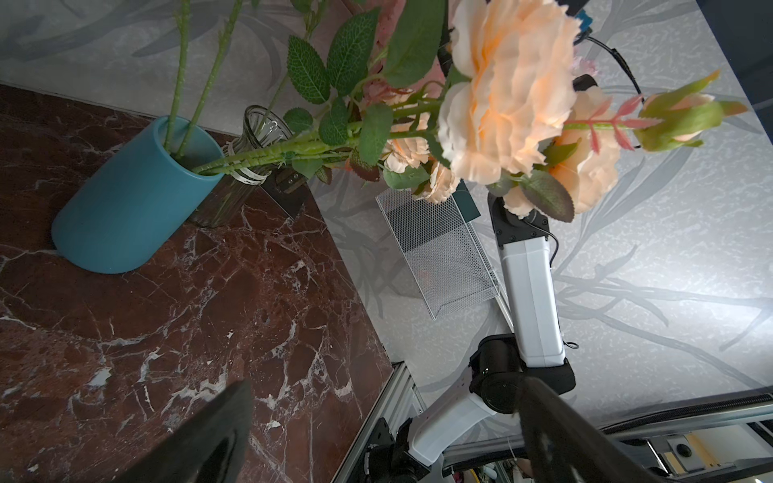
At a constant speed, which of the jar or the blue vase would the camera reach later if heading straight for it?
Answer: the jar
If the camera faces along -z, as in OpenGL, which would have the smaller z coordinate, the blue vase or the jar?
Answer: the jar
